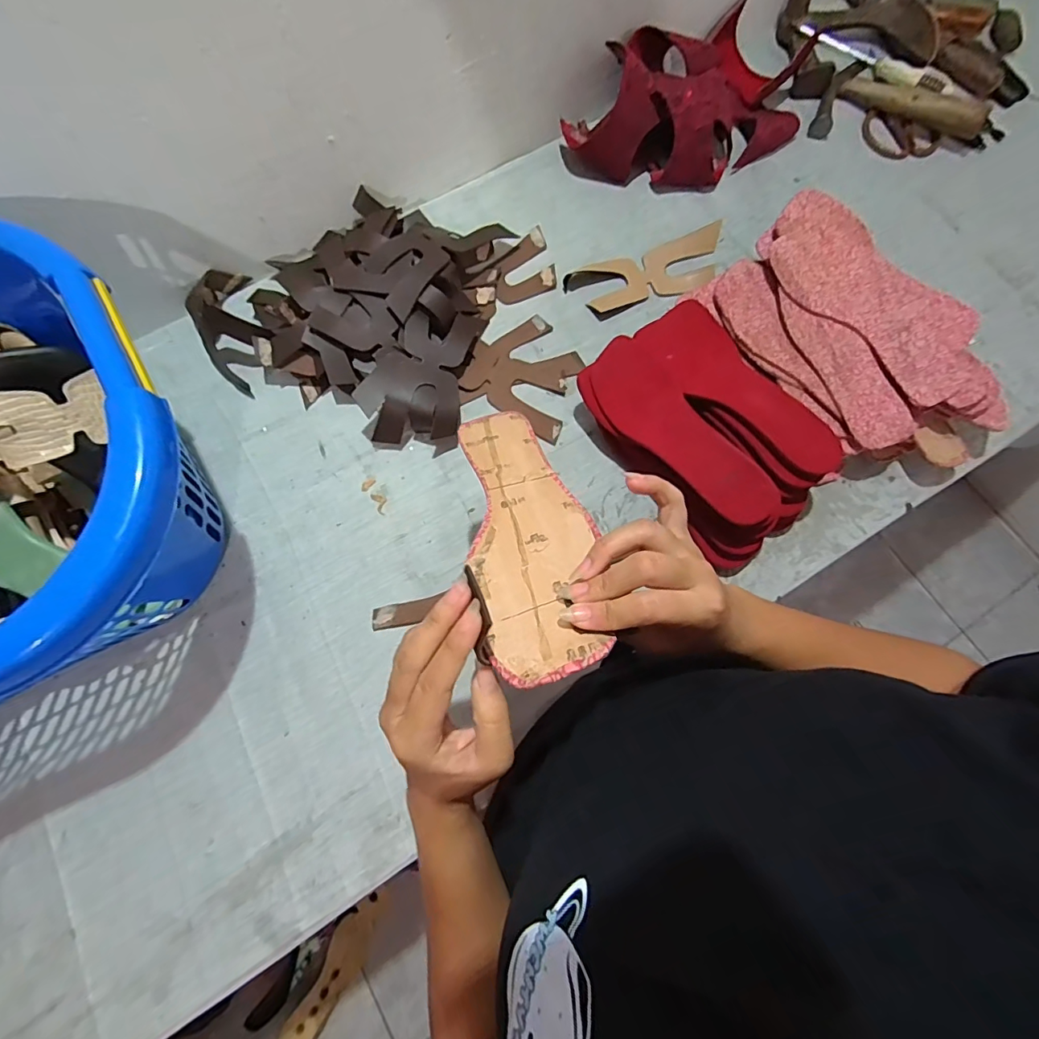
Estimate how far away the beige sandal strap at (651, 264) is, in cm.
63.0
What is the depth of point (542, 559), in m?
0.32
